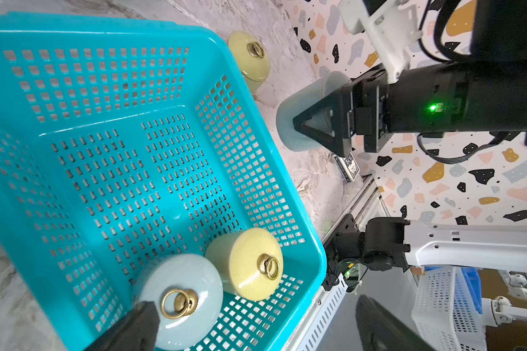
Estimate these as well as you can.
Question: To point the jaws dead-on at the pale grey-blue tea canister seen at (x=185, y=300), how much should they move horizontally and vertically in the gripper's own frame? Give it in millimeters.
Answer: It's 64 mm to the left and 77 mm down.

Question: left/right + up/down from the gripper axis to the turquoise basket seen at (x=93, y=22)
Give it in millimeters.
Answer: Aligning the claw with the turquoise basket seen at (x=93, y=22) in the tool frame takes 143 mm to the left and 130 mm up.

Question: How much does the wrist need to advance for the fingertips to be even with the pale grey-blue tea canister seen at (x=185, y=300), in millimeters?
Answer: 62 mm.

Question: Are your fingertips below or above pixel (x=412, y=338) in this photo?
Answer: The fingertips appear above pixel (x=412, y=338) in the photo.

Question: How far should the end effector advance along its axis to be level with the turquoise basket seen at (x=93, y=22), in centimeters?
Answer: About 16.1 cm along the axis.

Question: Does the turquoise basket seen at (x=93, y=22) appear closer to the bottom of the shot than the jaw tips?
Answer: No.

